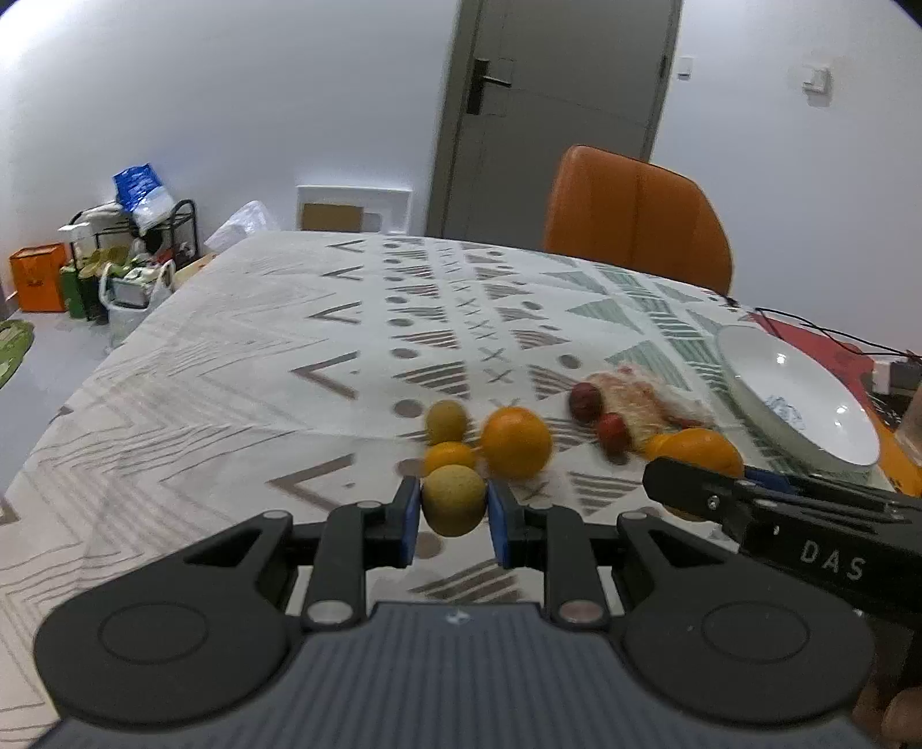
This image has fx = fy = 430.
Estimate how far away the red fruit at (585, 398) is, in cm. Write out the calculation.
True span ≈ 2.7 cm
Edges: (585, 382), (585, 424)
Span in pixels = 424 - 382 = 42 px
Distance from the camera = focal length * true span / span in pixels = 430 * 2.7 / 42 = 27.6 cm
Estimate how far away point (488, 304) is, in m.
0.386
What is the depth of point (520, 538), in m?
0.098
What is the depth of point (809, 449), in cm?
23.8
